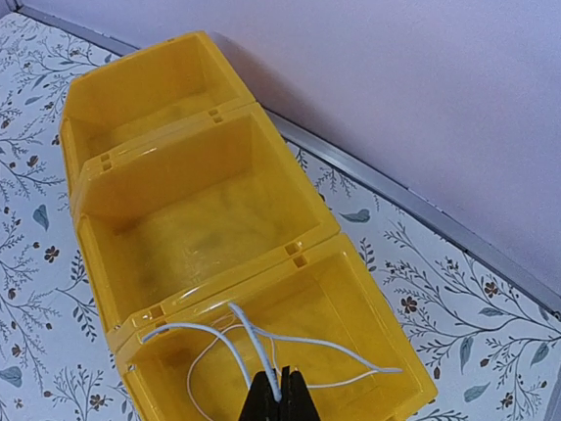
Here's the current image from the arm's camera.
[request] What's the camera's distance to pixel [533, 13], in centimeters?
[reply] 13.4cm
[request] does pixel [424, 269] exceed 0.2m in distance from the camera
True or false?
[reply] true
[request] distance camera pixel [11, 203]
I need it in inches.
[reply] 11.1in
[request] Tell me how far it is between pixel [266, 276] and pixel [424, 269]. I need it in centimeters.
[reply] 16.4cm
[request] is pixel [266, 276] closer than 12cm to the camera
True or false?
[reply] false
